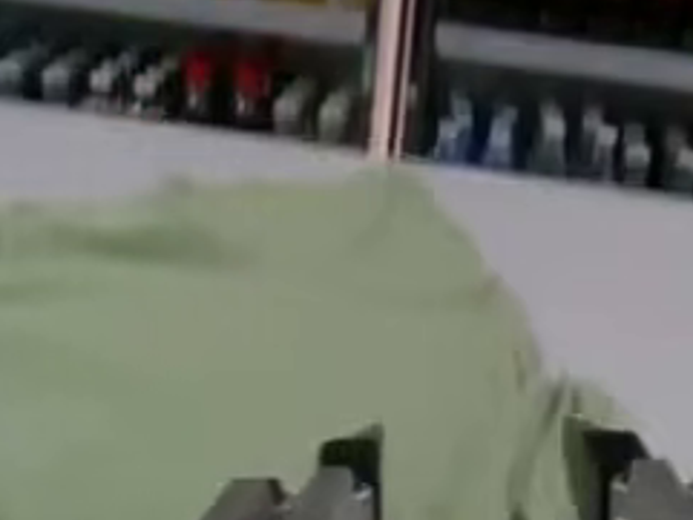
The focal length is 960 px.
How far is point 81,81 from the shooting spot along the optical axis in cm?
160.6

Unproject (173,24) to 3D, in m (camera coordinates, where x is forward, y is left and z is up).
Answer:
(1.727, 0.287, 0.403)

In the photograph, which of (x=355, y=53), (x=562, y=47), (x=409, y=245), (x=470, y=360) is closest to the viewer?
(x=470, y=360)

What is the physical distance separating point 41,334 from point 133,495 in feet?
0.386

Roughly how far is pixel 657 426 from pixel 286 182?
293 millimetres

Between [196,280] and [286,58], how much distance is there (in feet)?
4.047

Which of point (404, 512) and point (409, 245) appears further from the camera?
point (409, 245)

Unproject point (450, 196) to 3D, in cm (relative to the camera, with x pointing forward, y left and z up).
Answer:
(61.9, -6.9, 4.1)

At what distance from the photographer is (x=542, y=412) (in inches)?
15.90

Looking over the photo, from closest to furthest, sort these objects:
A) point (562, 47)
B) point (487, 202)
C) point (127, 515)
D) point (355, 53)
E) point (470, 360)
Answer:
point (127, 515) → point (470, 360) → point (487, 202) → point (562, 47) → point (355, 53)

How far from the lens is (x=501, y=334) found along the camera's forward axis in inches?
18.04

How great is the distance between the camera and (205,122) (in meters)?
1.523

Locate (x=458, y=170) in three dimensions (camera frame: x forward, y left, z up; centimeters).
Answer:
(66.2, -7.9, 6.1)

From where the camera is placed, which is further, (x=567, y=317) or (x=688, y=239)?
(x=688, y=239)

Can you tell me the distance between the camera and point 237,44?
66.25 inches

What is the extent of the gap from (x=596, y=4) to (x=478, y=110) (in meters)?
0.287

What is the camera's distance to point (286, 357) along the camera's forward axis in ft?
1.426

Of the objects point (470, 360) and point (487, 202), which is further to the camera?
point (487, 202)

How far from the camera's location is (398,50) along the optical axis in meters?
1.337

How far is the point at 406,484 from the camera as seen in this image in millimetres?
362

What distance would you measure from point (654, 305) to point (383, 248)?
152mm

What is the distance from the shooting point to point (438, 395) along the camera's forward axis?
1.359ft

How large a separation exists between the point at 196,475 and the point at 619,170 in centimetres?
122.8
